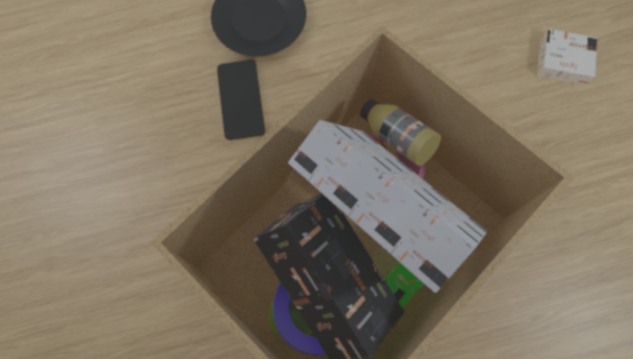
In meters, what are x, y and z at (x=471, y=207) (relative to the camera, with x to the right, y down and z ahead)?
(0.240, 0.043, 0.872)

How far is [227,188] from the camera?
2.229 feet

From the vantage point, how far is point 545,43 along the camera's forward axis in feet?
3.061

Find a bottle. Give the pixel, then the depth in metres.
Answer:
(401, 131), 0.717 metres

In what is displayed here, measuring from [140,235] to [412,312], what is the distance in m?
0.429

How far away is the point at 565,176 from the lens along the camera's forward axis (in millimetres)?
660

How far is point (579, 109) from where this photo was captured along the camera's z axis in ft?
3.035

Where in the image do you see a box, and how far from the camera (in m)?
(331, 278), 0.626 m

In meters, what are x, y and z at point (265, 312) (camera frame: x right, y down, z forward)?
(-0.076, 0.196, 0.823)

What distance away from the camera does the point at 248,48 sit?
0.943 meters

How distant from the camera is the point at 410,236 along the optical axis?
1.791 ft

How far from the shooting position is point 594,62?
0.915m

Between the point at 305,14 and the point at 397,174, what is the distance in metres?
0.468

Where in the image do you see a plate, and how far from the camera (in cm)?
(258,15), 97.2 cm

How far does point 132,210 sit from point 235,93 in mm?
255

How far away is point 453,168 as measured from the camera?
86.3 centimetres
